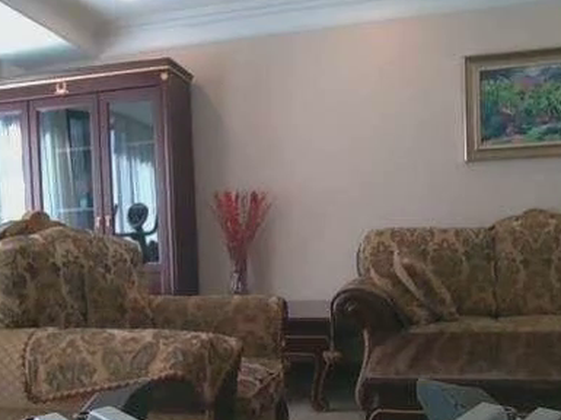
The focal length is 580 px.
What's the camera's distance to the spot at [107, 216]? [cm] 363.9
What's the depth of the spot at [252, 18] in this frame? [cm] 392.3
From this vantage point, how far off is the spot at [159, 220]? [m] 3.577
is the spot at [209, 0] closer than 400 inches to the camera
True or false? true
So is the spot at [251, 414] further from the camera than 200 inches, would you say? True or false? false
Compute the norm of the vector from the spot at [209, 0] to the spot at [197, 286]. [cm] 186.3
